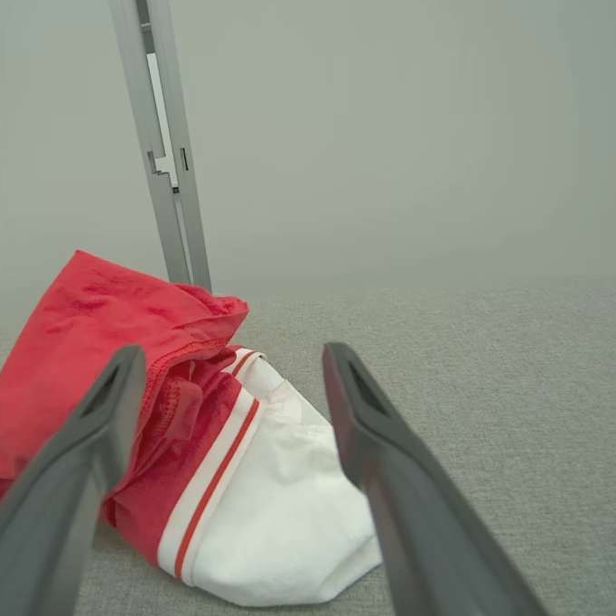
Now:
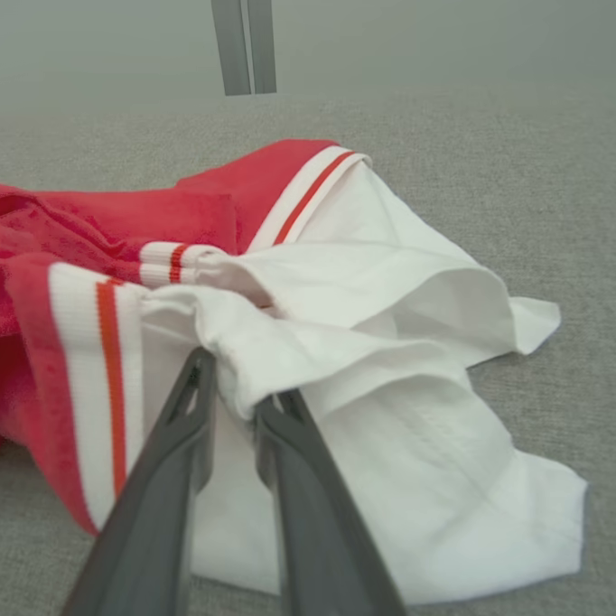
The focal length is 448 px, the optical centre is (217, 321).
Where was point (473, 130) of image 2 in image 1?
[332, 331]
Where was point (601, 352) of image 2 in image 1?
hidden
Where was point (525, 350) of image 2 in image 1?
hidden
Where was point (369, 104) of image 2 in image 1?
[268, 312]
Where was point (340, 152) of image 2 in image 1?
[243, 354]
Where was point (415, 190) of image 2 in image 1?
[294, 374]
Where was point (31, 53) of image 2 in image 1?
[12, 263]
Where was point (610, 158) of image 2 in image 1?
[413, 346]
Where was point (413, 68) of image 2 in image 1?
[310, 270]
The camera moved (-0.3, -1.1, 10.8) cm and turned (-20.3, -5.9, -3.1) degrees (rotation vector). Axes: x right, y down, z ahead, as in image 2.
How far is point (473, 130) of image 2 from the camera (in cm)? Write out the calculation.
In image 1: (332, 331)
Lens distortion: small
With the camera's turn undone = (332, 331) rotated by (20.3, 5.9, 3.1) degrees = (395, 172)
Disparity in x = 395 - 473 = -78 px
Pixels from centre = 395 - 217 = 178 px
Depth = (focal length * move right - pixels from centre * move ahead) / disparity = (448 * (-0.3) - 178 * 10.8) / (-78) = (-134.4 - 1922.4) / (-78) = -2056.8 / (-78) = 26.4 cm
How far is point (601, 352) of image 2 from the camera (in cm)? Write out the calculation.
In image 1: hidden, so can't triangulate
Estimated depth ≈ 14.9 cm
